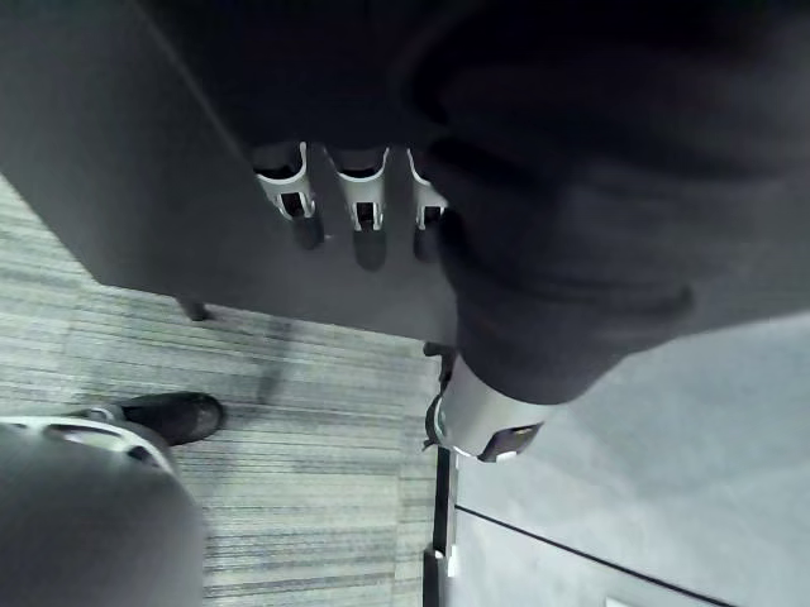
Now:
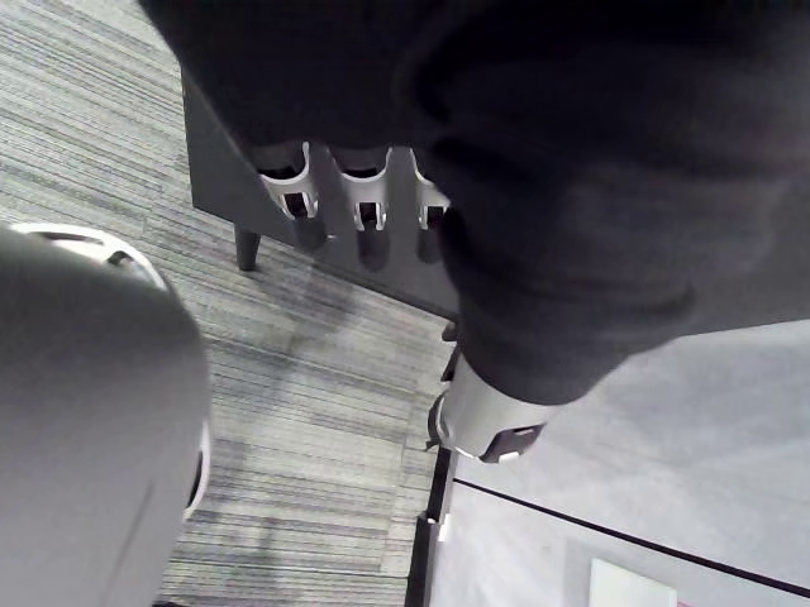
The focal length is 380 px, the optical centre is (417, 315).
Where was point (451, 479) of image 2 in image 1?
[453, 507]
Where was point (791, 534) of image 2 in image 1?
out of view
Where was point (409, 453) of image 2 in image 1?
[405, 484]
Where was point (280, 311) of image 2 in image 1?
[242, 357]
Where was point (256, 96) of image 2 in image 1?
on the gripper
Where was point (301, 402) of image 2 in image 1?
[281, 451]
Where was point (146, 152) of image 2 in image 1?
hidden
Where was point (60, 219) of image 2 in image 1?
out of view
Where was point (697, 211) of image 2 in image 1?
on the gripper
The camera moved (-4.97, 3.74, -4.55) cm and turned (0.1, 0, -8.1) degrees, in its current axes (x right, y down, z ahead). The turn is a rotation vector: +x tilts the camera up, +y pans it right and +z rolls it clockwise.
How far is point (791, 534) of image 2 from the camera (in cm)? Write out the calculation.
Same point in image 1: out of view, so can't triangulate
Depth by eye: about 29.5 cm
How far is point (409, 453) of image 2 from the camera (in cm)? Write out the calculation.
Same point in image 1: (405, 484)
Lens distortion: small
Corrected for the turn = (405, 484) rotated by (-0.1, 0, 8.1) degrees = (381, 481)
Disparity in x = 381 - 409 = -28 px
Pixels from centre = 381 - 417 = -36 px
Depth = (focal length * move right - pixels from centre * move ahead) / disparity = (380 * (-4.97) - (-36) * (-4.55)) / (-28) = (-1888.6 - 163.8) / (-28) = -2052.4 / (-28) = 73.3 cm
